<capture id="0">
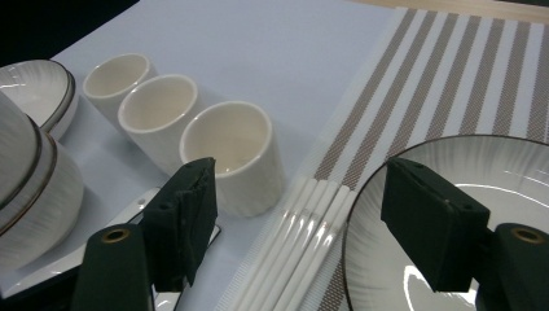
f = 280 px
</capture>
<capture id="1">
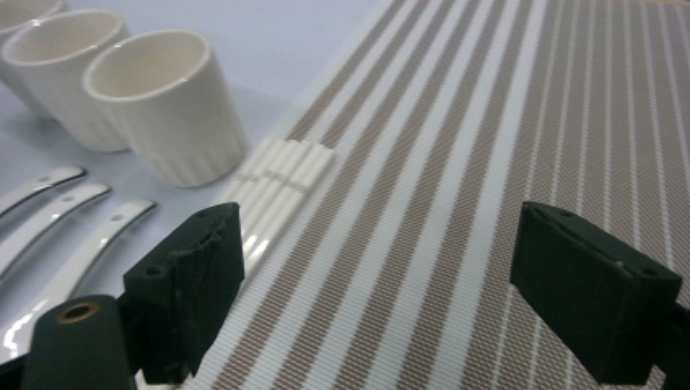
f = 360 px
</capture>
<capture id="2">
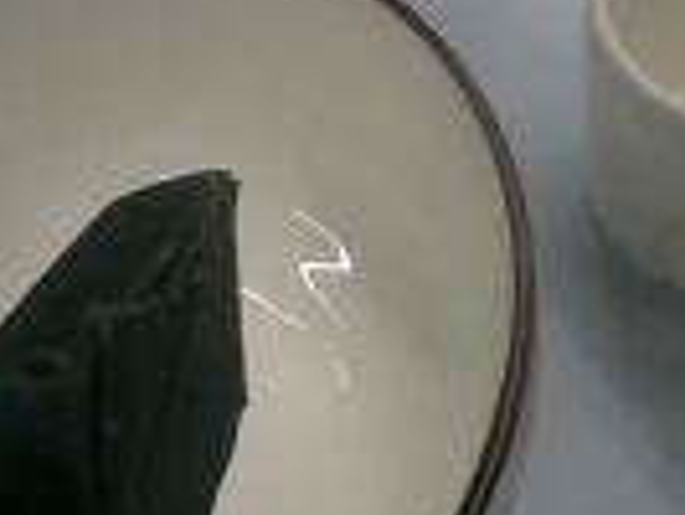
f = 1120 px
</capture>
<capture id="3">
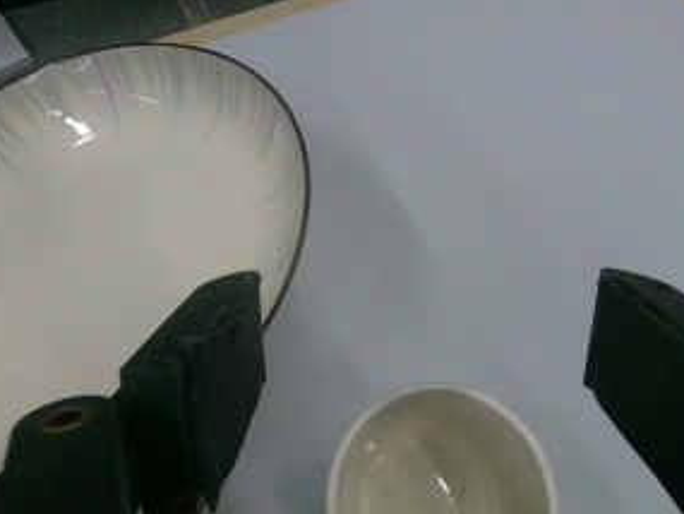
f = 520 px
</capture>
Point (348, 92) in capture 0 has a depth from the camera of 284 mm.
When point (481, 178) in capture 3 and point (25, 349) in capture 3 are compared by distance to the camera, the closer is point (25, 349) in capture 3.
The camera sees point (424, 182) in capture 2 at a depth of 150 mm.
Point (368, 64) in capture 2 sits 145 mm from the camera.
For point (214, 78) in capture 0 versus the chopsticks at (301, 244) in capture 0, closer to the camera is the chopsticks at (301, 244) in capture 0.
